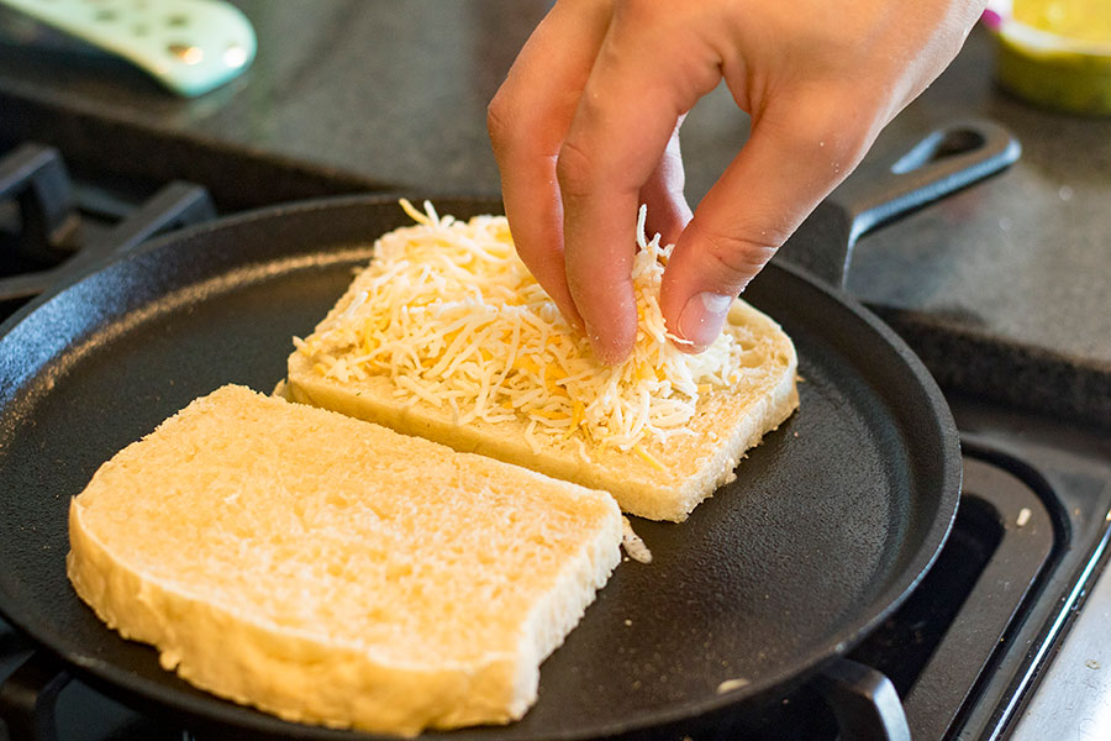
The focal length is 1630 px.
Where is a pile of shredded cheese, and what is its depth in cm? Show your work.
Position in the image: (509, 341)
Edge pixels: (349, 300), (731, 382)
Apparent size = √((731 - 349)² + (382 - 300)²) = 391 px
Actual size ≈ 9.1 cm
Distance = focal length · actual size / apparent size = 1630 · 9.1 / 391 = 37.9 cm
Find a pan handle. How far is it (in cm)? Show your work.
Position in the image: (898, 192)
Edge pixels: (786, 258), (1001, 127)
Apparent size = √((1001 - 786)² + (258 - 127)²) = 252 px
Actual size ≈ 6.8 cm
Distance = focal length · actual size / apparent size = 1630 · 6.8 / 252 = 44.0 cm
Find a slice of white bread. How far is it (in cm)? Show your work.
Position in the image: (604, 466)
Edge pixels: (285, 392), (778, 425)
Apparent size = √((778 - 285)² + (425 - 392)²) = 494 px
Actual size ≈ 11.4 cm
Distance = focal length · actual size / apparent size = 1630 · 11.4 / 494 = 37.6 cm
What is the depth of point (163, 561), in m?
0.33
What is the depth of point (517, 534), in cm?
34.1
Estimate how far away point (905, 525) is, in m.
0.36
